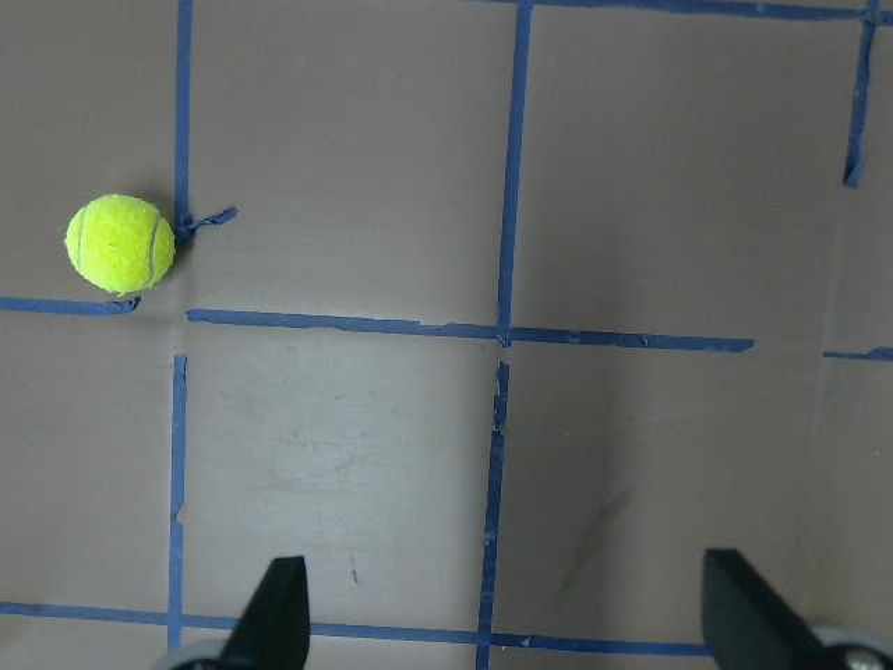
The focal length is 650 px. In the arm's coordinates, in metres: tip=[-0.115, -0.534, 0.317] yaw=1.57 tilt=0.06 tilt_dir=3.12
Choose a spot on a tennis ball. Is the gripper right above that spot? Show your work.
Tennis ball: pixel (119, 244)
Going straight down, the gripper lands at: (470, 392)
Offset right in the picture ≈ -0.224 m
Offset up in the picture ≈ 0.108 m
Picture right, in the arm's axes = (cos(yaw), sin(yaw)) = (cos(1.57), sin(1.57)) = (0.001, 1.000)
Picture up, in the arm's axes = (-sin(yaw), cos(yaw)) = (-1.000, 0.001)
Move = offset right × picture right + offset up × picture up = -0.224 × (0.001, 1.000) + 0.108 × (-1.000, 0.001) = (-0.108, -0.224) m
Target = tip + move = (-0.115, -0.534) + (-0.108, -0.224) = (-0.223, -0.758) m
Distance to move = √((-0.108)² + (-0.224)²) = 0.249 m
Lined up (within 0.02 m)? 0.249 ≥ 0.02, so no
